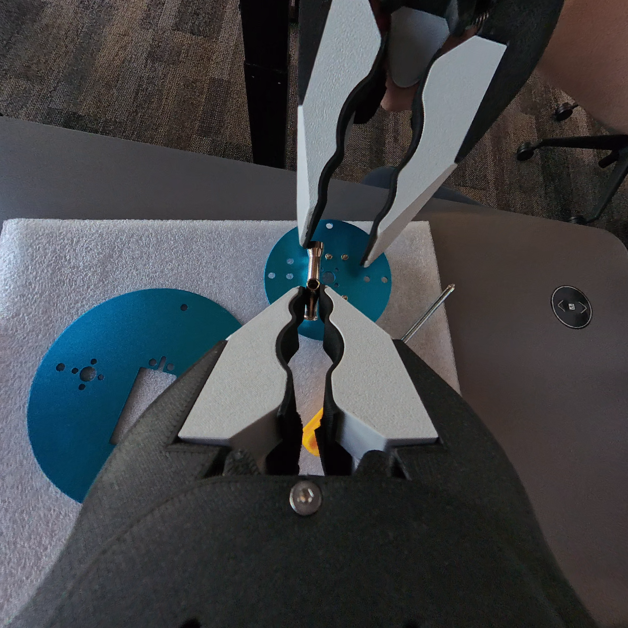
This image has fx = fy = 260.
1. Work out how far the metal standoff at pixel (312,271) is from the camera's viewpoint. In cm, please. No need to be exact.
15
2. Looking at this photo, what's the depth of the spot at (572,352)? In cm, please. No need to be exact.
20
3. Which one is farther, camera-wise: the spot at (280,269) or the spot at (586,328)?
spot at (586,328)
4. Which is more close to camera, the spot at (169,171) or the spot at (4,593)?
spot at (4,593)
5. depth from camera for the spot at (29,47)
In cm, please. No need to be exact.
100
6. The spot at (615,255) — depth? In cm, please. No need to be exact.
22
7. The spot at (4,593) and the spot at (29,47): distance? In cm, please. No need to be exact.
171
